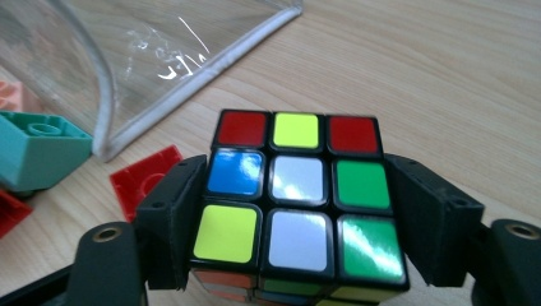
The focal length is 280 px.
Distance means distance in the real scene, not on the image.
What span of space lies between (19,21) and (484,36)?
391 mm

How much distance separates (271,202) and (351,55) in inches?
6.79

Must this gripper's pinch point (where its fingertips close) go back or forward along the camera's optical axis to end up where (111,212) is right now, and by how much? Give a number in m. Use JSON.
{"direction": "forward", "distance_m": 0.024}

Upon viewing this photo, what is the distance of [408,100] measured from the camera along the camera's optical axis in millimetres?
183

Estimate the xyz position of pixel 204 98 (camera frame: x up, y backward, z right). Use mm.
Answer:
(36, -182, -43)

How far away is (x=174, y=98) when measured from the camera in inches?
6.94

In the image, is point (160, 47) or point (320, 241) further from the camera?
point (160, 47)

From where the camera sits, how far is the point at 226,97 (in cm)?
18.4

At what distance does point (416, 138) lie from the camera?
0.165 metres

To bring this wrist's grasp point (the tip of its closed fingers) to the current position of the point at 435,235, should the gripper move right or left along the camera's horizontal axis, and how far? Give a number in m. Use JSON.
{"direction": "right", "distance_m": 0.030}

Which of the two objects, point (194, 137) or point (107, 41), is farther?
point (107, 41)

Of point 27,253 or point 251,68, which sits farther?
point 251,68

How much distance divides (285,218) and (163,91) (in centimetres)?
14.9

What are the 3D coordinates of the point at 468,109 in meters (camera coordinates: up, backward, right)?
(0.029, -0.179, 0.129)

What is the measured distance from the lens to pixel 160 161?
13.0 centimetres

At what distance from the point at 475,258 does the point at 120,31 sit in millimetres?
268

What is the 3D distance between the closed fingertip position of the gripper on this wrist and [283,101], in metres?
0.080

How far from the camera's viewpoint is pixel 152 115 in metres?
0.168

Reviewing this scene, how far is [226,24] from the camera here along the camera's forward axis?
0.233 meters

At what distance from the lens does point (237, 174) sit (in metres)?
0.081

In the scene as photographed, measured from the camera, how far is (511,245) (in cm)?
5.5

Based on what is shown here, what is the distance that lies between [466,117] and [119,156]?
211mm

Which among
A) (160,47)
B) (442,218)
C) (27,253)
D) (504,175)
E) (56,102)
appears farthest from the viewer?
(160,47)

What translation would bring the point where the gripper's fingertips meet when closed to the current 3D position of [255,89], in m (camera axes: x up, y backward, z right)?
(0.049, -0.076, -0.019)

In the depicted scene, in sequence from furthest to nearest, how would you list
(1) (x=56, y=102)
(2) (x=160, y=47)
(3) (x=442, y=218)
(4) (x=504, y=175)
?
(2) (x=160, y=47), (1) (x=56, y=102), (4) (x=504, y=175), (3) (x=442, y=218)

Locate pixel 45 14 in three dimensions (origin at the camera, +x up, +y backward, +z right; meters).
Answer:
(0.122, -0.243, -0.198)

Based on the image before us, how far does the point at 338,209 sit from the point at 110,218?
115 mm
